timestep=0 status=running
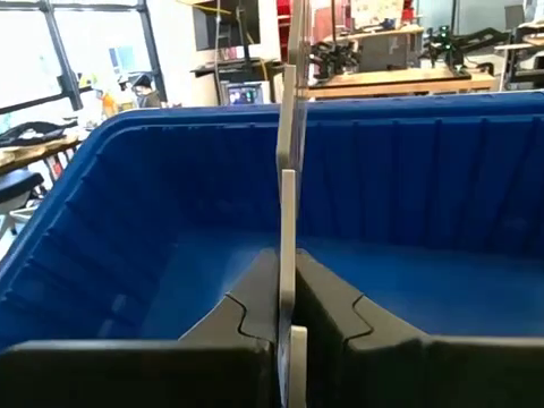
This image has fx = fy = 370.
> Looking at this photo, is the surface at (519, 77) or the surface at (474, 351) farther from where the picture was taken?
the surface at (519, 77)
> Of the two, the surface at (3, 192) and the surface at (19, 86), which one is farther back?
the surface at (19, 86)
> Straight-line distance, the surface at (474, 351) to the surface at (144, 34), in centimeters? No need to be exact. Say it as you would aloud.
four hundred seventy-four centimetres
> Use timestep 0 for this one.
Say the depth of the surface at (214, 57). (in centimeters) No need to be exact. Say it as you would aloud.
two hundred eighty-five centimetres
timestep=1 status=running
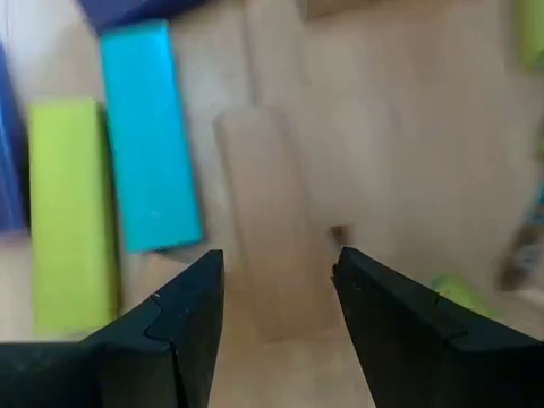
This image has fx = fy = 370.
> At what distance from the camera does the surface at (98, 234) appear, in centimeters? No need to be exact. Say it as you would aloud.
eleven centimetres
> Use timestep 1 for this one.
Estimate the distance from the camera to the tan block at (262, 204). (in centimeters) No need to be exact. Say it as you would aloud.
thirteen centimetres
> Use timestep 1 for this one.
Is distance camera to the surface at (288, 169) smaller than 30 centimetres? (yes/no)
yes
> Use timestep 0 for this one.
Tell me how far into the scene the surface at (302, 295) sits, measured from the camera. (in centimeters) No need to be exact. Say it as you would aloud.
eight centimetres
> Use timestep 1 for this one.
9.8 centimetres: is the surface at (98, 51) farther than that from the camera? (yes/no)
yes
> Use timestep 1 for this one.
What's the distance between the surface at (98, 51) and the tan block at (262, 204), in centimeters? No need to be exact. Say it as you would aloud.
eight centimetres
